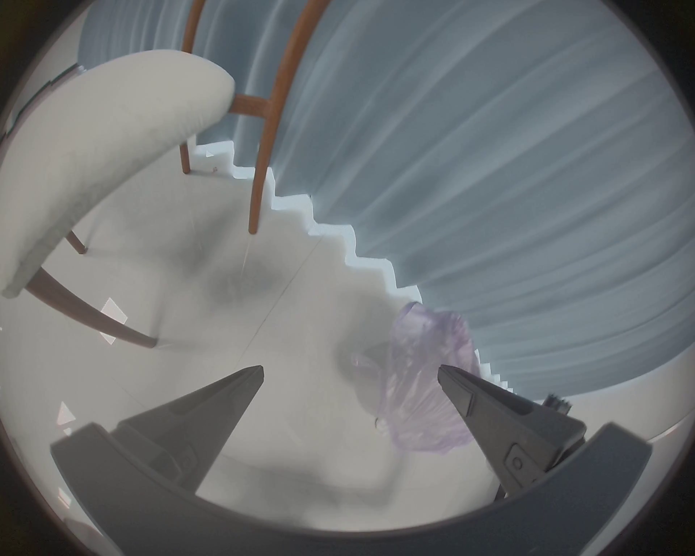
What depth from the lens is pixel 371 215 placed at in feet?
2.061

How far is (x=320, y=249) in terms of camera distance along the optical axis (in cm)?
66.4

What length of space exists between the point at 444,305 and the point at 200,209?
96.8 cm

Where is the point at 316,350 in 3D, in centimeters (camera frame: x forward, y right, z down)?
(53.4, -9.2, 21.7)

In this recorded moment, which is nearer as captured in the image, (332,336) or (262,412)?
(262,412)

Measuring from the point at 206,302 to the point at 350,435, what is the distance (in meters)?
0.579

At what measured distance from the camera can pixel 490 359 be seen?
920 mm

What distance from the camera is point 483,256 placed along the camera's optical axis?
0.469 meters

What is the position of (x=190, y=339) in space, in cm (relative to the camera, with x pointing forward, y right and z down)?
(37.0, -38.9, 15.2)

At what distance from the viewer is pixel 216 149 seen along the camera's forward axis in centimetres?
54.8

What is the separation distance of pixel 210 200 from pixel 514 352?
1.553 m

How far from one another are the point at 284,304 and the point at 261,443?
1.284 ft

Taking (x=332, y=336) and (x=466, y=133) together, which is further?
(x=332, y=336)

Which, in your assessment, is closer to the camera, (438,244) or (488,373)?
(438,244)

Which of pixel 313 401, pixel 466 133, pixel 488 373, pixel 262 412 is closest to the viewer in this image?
pixel 466 133

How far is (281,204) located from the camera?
0.635 metres

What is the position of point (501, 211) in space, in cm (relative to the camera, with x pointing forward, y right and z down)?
(41.9, 43.3, -18.7)

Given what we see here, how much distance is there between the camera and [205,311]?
41.1 centimetres

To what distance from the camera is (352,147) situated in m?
0.443

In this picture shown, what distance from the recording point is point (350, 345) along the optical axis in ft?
1.964

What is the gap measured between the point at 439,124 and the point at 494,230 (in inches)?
12.60

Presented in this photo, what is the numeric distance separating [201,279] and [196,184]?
34.2 centimetres

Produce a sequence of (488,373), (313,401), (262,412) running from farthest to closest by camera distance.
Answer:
(488,373) → (313,401) → (262,412)
